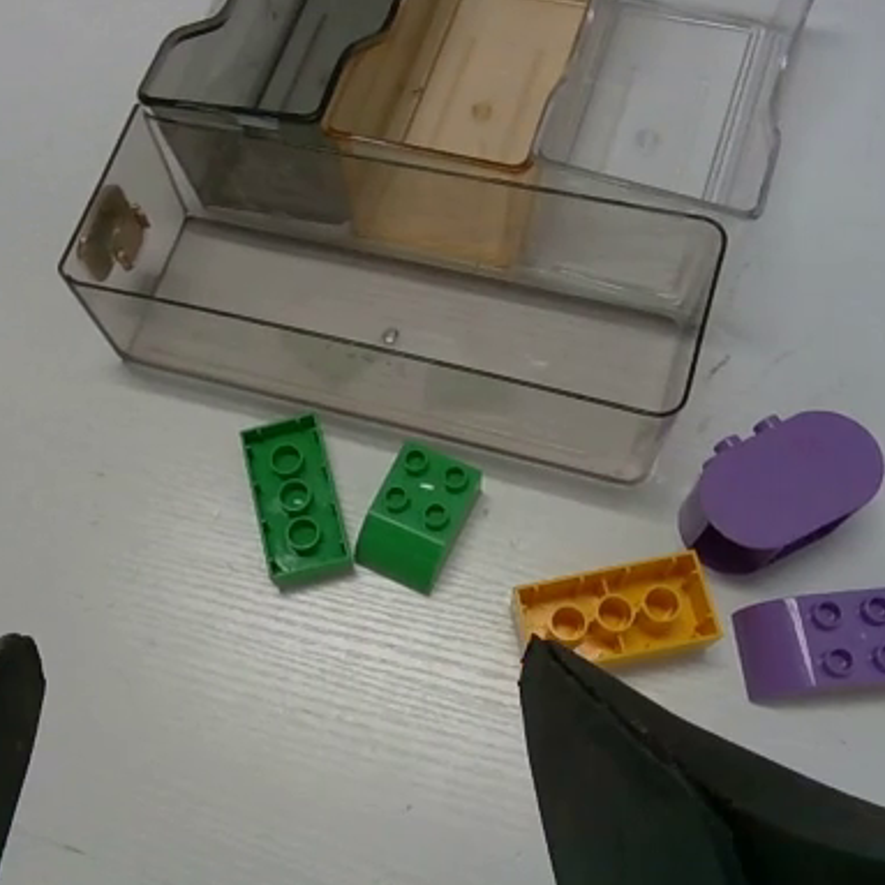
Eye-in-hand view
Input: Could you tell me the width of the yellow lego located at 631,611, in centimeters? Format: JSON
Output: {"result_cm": 3.1}
